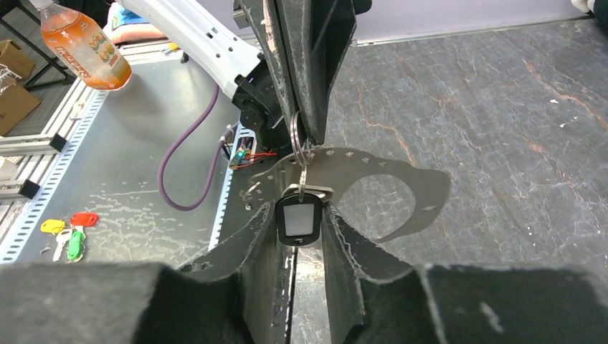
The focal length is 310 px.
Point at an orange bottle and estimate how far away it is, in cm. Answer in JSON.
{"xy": [83, 46], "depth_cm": 59.5}
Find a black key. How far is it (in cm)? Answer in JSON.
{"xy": [300, 221], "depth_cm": 14.1}
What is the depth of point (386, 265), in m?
0.075
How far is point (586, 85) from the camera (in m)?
0.470
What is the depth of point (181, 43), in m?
0.397
